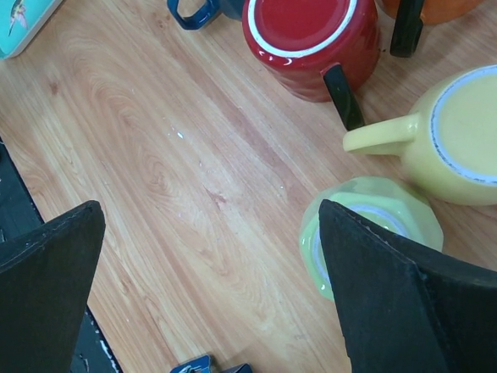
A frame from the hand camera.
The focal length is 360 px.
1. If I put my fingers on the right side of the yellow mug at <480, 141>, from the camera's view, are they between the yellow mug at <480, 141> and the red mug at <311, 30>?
no
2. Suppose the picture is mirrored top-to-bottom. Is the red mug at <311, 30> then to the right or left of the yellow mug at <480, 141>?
left
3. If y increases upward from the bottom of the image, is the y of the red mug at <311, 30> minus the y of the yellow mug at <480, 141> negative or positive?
positive
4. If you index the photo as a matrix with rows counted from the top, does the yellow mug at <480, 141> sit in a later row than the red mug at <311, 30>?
yes
